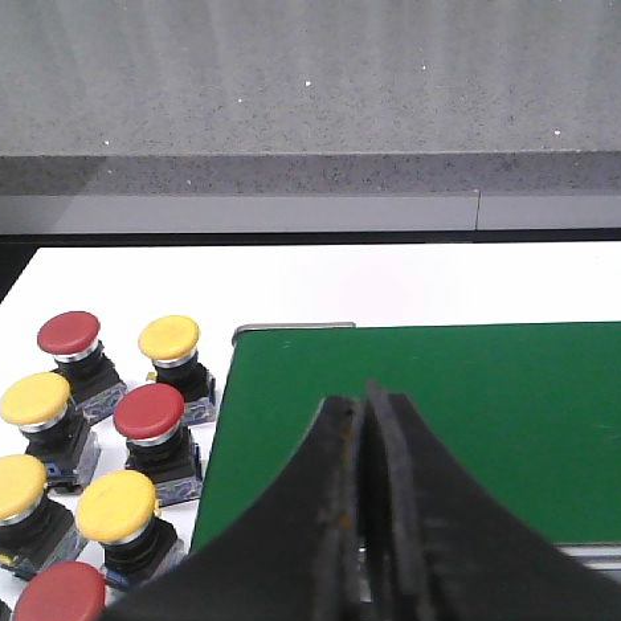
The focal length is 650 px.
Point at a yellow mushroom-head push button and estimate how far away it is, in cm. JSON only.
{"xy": [35, 535], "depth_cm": 34.1}
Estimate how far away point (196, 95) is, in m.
0.642
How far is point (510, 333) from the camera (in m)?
0.408
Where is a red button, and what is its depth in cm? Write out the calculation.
Position in the image: (61, 603)
Opposite edges: (19, 598), (103, 598)
Span in the image = 103 - 19 = 84 px
True span ~ 3.6 cm
Distance from the camera = focal length * true span / span in the image = 650 * 3.6 / 84 = 27.9 cm
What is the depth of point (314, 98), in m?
0.629
